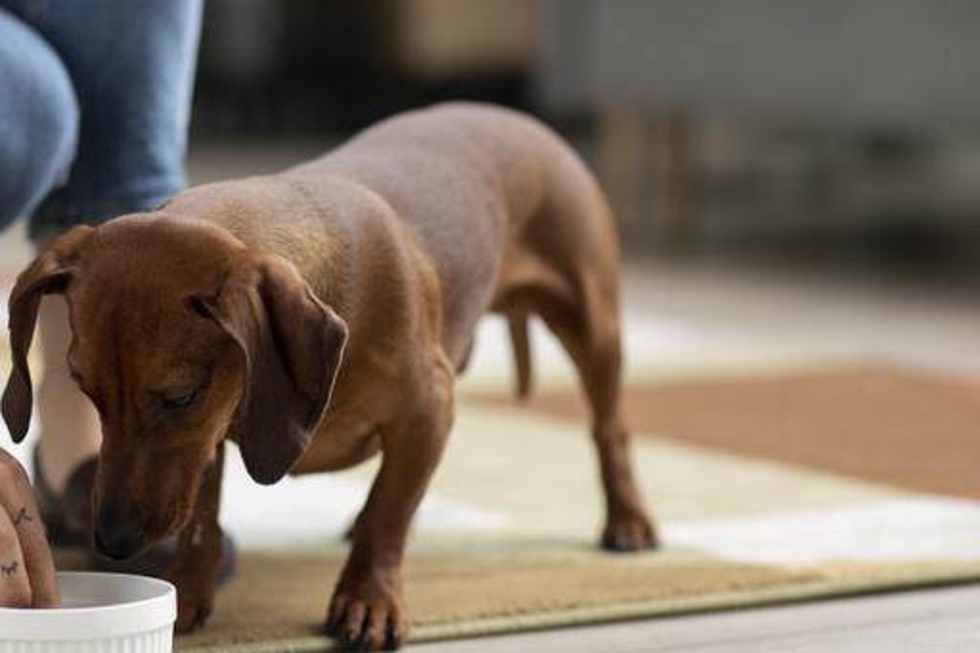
How far away from the viewer does the brown dog sit? 1.59 m.
